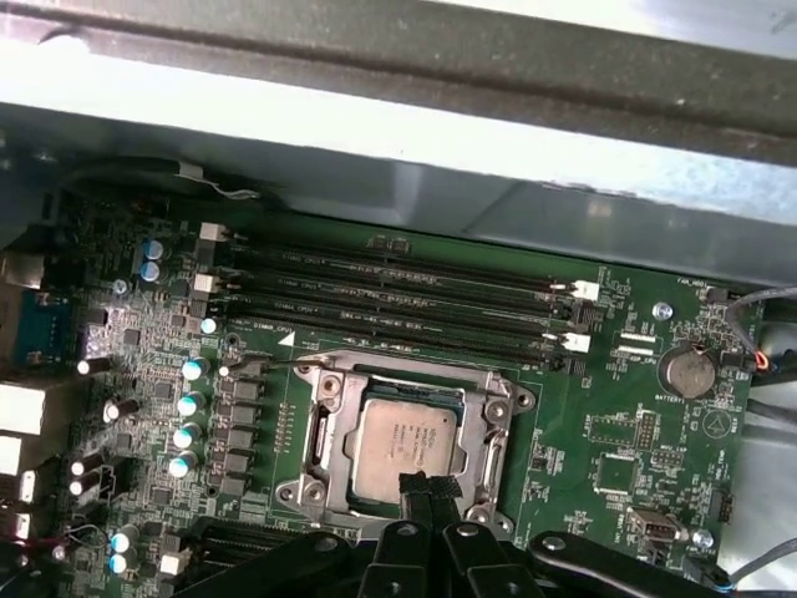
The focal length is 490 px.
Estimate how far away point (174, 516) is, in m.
0.212
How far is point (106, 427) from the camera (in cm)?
21.0
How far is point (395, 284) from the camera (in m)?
0.205
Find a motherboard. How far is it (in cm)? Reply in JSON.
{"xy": [278, 360], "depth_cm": 20.8}
